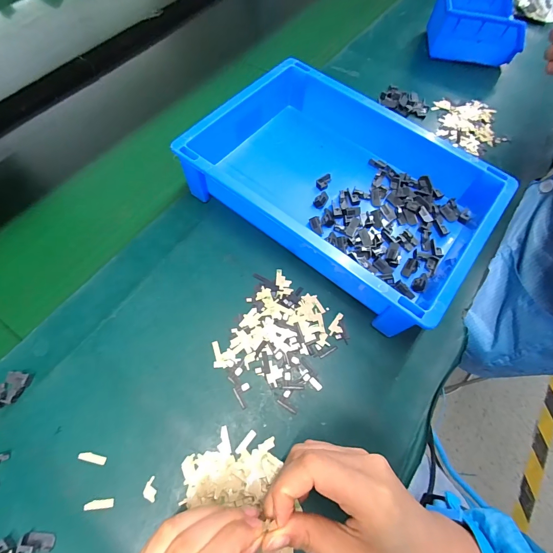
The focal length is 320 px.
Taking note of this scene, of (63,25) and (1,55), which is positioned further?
(63,25)

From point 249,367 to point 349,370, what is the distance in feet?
0.324

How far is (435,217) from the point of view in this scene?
370 millimetres

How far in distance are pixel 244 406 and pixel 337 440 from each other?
0.287 feet

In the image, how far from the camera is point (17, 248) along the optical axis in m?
0.344

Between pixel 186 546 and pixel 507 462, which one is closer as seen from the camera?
pixel 186 546

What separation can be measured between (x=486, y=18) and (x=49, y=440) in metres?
0.757

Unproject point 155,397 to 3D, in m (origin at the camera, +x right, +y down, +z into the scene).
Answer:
(-0.109, 0.110, 0.288)

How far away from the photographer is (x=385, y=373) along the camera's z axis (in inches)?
12.34

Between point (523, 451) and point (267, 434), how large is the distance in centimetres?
102.1

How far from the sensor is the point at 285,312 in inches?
12.92

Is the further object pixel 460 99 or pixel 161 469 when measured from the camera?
pixel 460 99

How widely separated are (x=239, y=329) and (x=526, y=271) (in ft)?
1.476

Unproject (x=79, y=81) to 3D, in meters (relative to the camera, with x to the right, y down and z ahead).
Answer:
(-0.311, -0.308, 0.502)

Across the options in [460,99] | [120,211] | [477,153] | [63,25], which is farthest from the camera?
[63,25]

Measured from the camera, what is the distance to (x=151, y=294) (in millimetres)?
330

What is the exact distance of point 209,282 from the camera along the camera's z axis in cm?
34.1

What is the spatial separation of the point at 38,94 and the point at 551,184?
30.94 inches

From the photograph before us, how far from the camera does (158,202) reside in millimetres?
383

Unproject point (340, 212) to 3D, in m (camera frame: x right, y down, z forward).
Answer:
(0.074, -0.073, 0.366)

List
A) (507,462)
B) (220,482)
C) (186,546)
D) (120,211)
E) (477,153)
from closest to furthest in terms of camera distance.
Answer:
1. (186,546)
2. (220,482)
3. (120,211)
4. (477,153)
5. (507,462)

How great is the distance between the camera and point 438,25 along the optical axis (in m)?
0.511

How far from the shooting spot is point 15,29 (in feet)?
1.899
